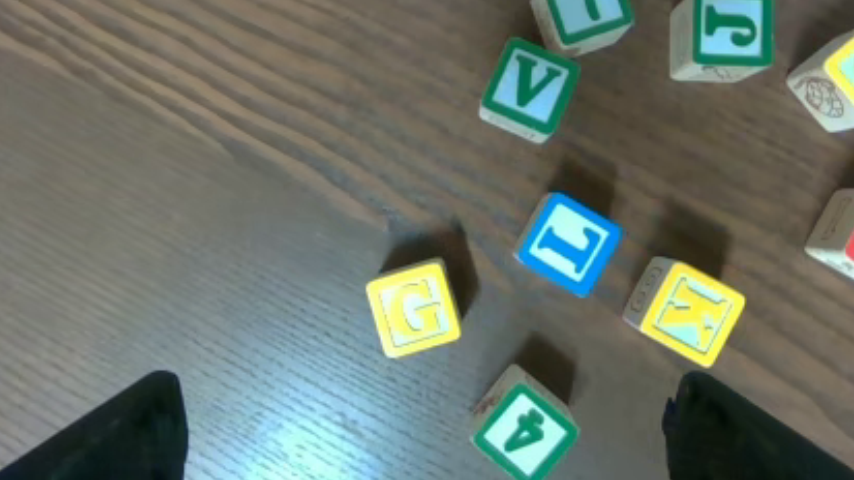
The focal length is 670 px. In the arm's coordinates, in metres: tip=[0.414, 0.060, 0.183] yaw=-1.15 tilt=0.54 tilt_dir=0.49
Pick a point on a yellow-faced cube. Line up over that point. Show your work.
Yellow-faced cube: at (412, 307)
Going straight down, the gripper lands at: (432, 300)
Gap right in the image ≈ -0.008 m
Gap up in the image ≈ -0.003 m
Image right, in the arm's axes = (cos(yaw), sin(yaw)) = (cos(-1.15), sin(-1.15)) = (0.408, -0.913)
Image up, in the arm's axes = (-sin(yaw), cos(yaw)) = (0.913, 0.408)
Move = gap right · image right + gap up · image up = -0.008 · (0.408, -0.913) + (-0.003) · (0.913, 0.408) = (-0.006, 0.006) m
New position = tip + move = (0.414, 0.060) + (-0.006, 0.006) = (0.408, 0.066) m
Distance to move = √((-0.006)² + 0.006²) = 0.008 m
Lined up to begin with (within 0.02 m)? 0.008 < 0.02, so yes
